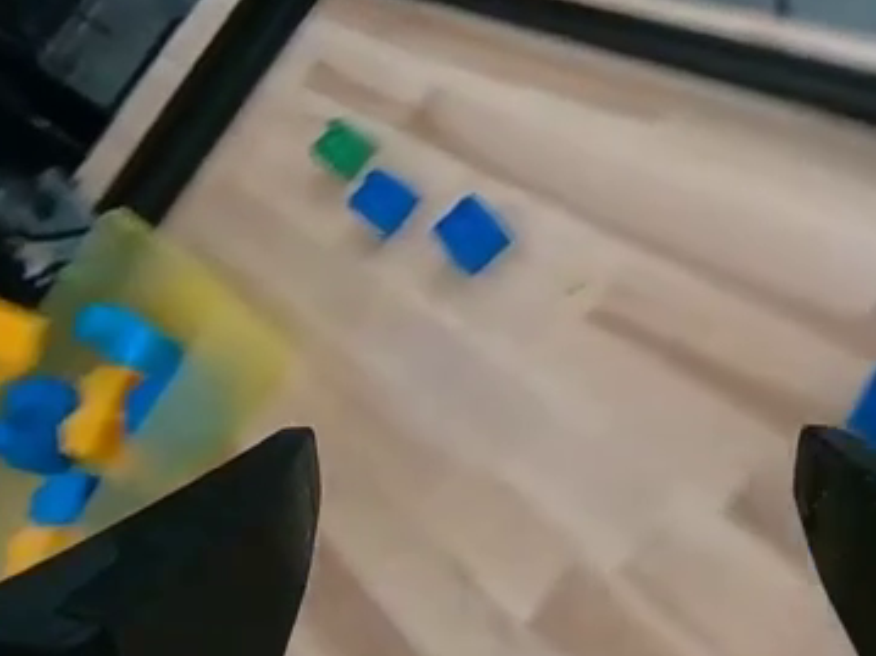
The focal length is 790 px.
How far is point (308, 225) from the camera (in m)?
0.55
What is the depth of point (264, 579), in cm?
8.7
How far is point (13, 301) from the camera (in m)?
0.60
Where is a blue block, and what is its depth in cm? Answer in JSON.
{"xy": [472, 235], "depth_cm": 44.5}
